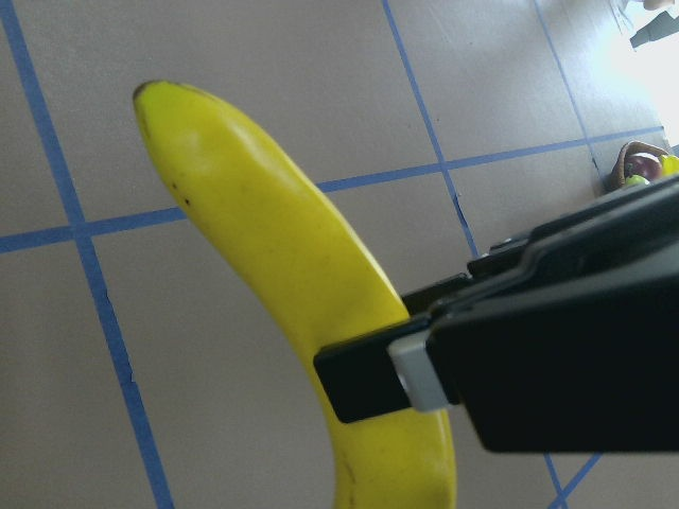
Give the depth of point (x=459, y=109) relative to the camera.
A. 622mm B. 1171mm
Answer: A
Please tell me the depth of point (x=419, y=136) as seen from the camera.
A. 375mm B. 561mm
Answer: B
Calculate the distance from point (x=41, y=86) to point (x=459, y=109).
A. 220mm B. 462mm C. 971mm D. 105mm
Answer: B
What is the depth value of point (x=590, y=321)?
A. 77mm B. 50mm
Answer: A
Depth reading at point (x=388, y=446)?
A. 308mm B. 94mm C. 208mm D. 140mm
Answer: D
